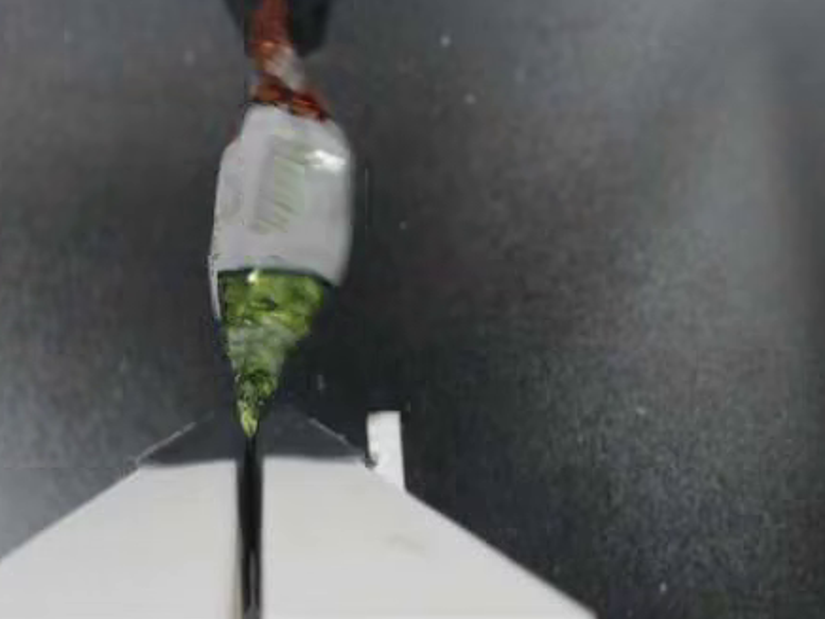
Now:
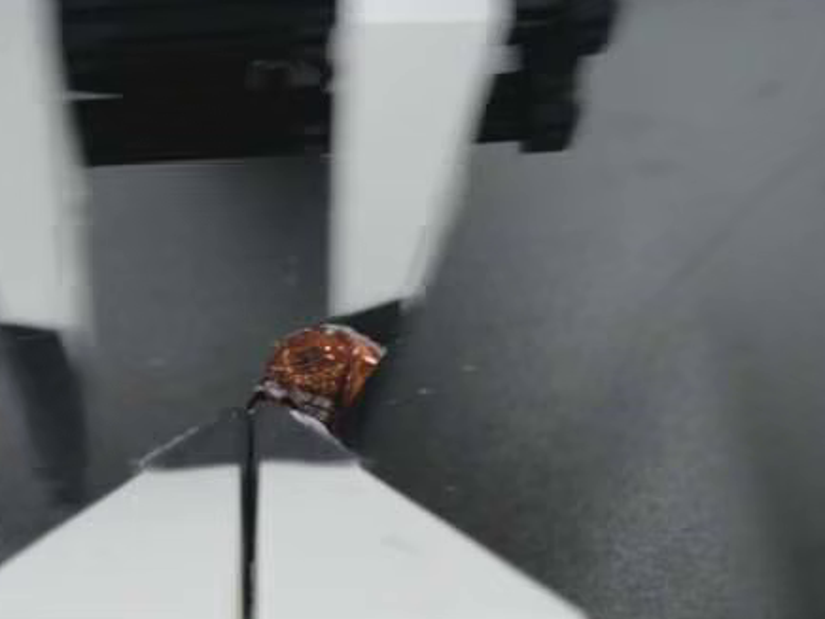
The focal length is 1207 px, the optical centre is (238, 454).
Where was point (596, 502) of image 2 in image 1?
[633, 227]
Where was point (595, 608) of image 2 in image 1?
[623, 334]
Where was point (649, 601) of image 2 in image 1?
[677, 329]
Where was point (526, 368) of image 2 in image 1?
[573, 79]
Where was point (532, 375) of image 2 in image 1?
[578, 87]
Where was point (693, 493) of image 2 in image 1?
[730, 220]
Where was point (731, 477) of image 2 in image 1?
[770, 205]
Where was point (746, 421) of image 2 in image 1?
[792, 145]
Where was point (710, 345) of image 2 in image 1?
[764, 61]
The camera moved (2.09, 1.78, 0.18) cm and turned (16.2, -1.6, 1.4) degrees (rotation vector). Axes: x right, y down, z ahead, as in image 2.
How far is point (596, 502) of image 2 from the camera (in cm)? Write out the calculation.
Match in image 1: (633, 227)
Lens distortion: small
With the camera's turn undone = (633, 227) rotated by (-16.2, 1.6, -1.4) degrees = (664, 561)
Disparity in x = 664 - 596 = 68 px
Pixels from centre = 664 - 238 = 426 px
Depth = (focal length · move right - pixels from centre · move ahead) / disparity = (1207 · 2.09 - 426 · 0.18) / 68 = (2522.63 - 76.68) / 68 = 2445.95 / 68 = 36.0 cm
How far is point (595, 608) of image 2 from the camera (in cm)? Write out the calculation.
Match in image 1: (623, 334)
Lens distortion: small
With the camera's turn undone = (623, 334) rotated by (-16.2, 1.6, -1.4) degrees = (666, 669)
Disparity in x = 666 - 595 = 71 px
Pixels from centre = 666 - 238 = 428 px
Depth = (focal length · move right - pixels from centre · move ahead) / disparity = (1207 · 2.09 - 428 · 0.18) / 71 = (2522.63 - 77.04) / 71 = 2445.59 / 71 = 34.4 cm
